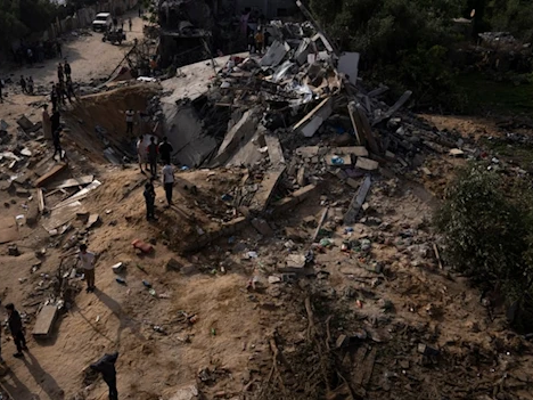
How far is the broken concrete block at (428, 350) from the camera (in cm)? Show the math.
Endpoints: (416, 347), (439, 354)
Real span: about 34.5 cm
Span in the image = sqrt((439 - 416)^2 + (354 - 347)^2) = 24 px
Focal length: about 490 px
Distance = focal length * real span / span in the image = 490 * 34.5 / 24 = 704.4 cm
